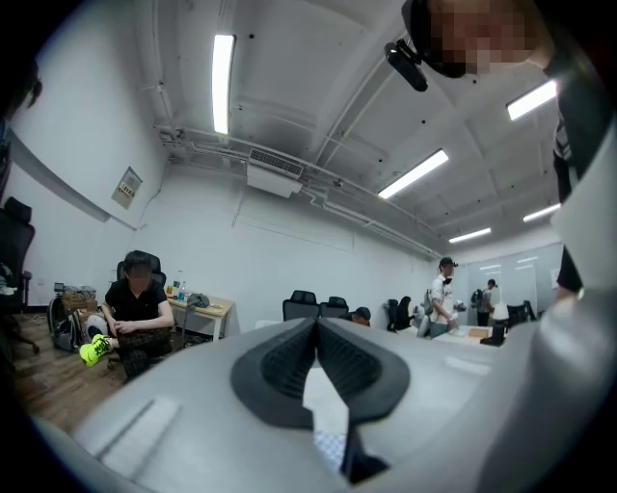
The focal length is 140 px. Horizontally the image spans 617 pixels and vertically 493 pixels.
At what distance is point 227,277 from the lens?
221.5 cm

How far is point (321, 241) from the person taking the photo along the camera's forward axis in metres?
3.036

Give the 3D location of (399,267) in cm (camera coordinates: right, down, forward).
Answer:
(258.9, 63.2, 382.3)

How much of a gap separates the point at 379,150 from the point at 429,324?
9.672ft

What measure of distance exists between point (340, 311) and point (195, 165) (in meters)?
3.858

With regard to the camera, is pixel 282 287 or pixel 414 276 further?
pixel 414 276

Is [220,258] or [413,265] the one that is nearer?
[220,258]

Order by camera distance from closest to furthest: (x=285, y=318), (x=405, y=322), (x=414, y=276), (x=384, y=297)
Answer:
(x=285, y=318) < (x=405, y=322) < (x=384, y=297) < (x=414, y=276)

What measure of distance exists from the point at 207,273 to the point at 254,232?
1094 millimetres

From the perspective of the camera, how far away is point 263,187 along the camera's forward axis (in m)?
2.518

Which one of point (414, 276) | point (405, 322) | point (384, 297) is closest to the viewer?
point (405, 322)

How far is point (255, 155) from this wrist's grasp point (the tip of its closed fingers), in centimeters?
245.7

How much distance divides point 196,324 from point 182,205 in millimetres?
2092

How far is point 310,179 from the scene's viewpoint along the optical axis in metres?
2.583

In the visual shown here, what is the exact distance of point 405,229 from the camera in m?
3.908

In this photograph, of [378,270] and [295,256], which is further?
[378,270]

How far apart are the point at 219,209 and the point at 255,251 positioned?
105.8cm

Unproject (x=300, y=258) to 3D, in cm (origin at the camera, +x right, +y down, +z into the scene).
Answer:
(-19.8, 25.2, 278.4)

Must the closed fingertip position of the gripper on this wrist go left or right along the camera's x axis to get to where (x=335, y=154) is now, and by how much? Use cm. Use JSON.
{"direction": "right", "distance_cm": 46.5}

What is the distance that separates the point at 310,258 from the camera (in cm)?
286.3

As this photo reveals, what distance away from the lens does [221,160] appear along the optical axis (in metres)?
2.468

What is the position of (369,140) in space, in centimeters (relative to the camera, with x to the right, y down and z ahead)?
(98.6, -176.6, 201.3)

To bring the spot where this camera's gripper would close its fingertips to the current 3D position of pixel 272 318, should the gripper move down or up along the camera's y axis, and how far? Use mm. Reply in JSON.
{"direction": "down", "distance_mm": 1222}

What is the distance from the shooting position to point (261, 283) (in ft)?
7.928

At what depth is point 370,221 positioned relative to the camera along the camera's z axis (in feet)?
9.567

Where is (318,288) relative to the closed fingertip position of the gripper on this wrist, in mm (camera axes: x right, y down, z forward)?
(150, 791, 2673)

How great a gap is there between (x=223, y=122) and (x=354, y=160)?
2252 millimetres
